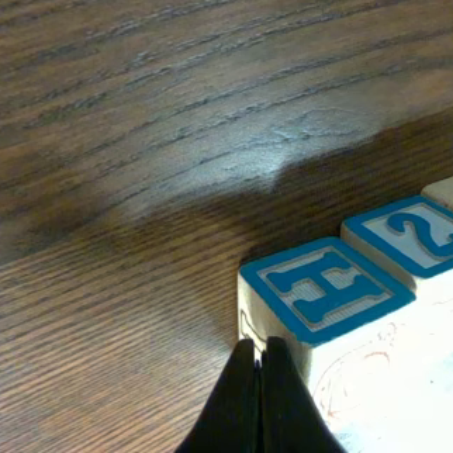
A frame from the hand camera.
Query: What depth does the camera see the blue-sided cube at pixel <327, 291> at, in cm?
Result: 9.9 cm
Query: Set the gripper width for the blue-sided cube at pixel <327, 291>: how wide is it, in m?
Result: 0.032 m
